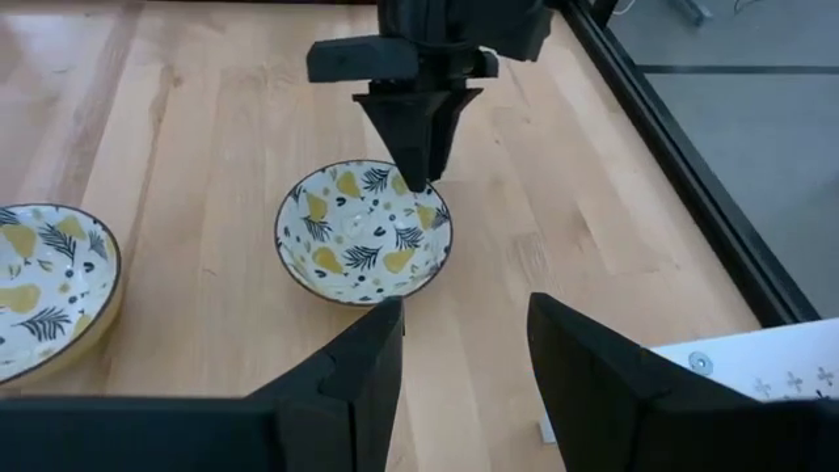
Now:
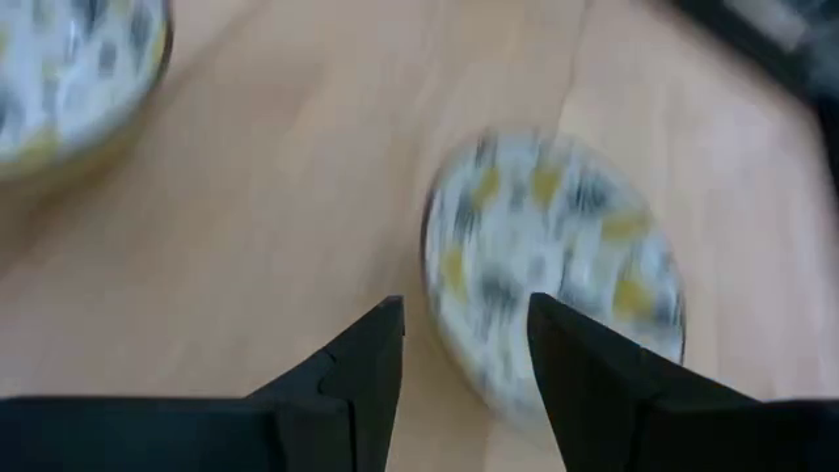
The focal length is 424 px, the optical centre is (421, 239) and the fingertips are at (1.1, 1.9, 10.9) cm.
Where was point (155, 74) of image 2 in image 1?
[117, 262]
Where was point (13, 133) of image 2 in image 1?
[70, 330]
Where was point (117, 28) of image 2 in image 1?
[86, 252]
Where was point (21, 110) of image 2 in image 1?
[67, 319]
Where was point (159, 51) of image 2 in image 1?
[115, 252]
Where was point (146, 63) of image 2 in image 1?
[111, 262]
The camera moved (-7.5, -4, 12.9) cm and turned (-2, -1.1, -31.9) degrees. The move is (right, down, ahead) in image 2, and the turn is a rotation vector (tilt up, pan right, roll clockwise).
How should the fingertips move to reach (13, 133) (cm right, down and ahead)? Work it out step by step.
Same point in image 1: (70, 330)
Lens distortion: small
With the camera's turn undone = (70, 330) rotated by (2, 1.1, 31.9) degrees = (92, 121)
Parallax in x = 92 - 13 = 79 px
Pixels from centre = 92 - 421 = -329 px
Depth = (focal length * move right - pixels from centre * move ahead) / parallax = (424 * (-7.5) - (-329) * 12.9) / 79 = (-3180 - (-4244.1)) / 79 = 1064.1 / 79 = 13.5 cm
Right of the camera ≈ -13.2 cm
Down from the camera ≈ -3.4 cm
From the fingertips = (right, down, depth) - fingertips = (-13.2, -3.4, 13.5) - (1.1, 1.9, 10.9) = (-14.3, -5.3, 2.6) cm
Would closing now pinch that exact spot? no
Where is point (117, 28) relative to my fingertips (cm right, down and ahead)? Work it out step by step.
Same point in image 1: (86, 252)
Lens distortion: small
With the camera's turn undone = (86, 252) rotated by (2, 1.1, 31.9) degrees = (144, 62)
Parallax in y = 62 - 28 = 34 px
Pixels from centre = 62 - 239 = -177 px
Depth = (focal length * move down - pixels from centre * move ahead) / parallax = (424 * (-4) - (-177) * 12.9) / 34 = (-1696 - (-2283.3)) / 34 = 587.3 / 34 = 17.3 cm
Right of the camera ≈ -12.6 cm
Down from the camera ≈ -8.7 cm
From the fingertips = (right, down, depth) - fingertips = (-12.6, -8.7, 17.3) - (1.1, 1.9, 10.9) = (-13.7, -10.6, 6.4) cm
Would closing now pinch that exact spot? no
